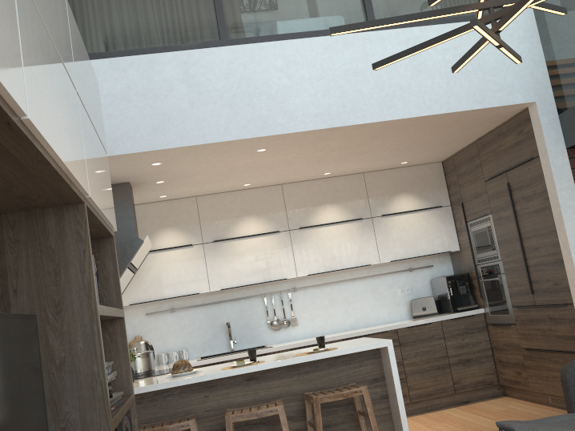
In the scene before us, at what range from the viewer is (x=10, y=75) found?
1.42m

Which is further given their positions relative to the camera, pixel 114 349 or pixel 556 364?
pixel 556 364

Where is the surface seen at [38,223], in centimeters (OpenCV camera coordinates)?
(-86, 3, 249)

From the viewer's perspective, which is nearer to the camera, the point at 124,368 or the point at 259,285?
the point at 124,368

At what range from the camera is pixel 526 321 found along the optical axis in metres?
6.11

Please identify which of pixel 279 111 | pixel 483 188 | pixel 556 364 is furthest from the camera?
pixel 483 188

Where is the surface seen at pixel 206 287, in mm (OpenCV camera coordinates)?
(-780, 687, 6895)

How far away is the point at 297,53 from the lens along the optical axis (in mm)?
5169

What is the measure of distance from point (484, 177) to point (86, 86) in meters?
4.42

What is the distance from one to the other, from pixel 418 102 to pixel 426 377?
2.86m

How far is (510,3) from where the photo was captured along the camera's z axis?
8.38ft

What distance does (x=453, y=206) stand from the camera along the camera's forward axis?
7296mm

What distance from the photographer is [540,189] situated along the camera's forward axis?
5.51m

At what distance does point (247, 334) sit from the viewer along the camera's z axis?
7.20 metres

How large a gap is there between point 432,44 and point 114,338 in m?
1.99

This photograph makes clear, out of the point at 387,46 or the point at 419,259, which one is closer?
the point at 387,46

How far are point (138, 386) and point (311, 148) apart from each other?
88.7 inches

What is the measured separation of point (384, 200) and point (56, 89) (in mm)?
5467

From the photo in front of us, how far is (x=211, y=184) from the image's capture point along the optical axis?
655cm

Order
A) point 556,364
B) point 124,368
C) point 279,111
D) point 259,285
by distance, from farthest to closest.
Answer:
point 259,285, point 556,364, point 279,111, point 124,368

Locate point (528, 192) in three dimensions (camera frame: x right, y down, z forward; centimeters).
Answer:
(196, -18, 570)

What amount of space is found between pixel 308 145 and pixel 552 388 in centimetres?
283

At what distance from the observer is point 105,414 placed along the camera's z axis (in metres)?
2.43
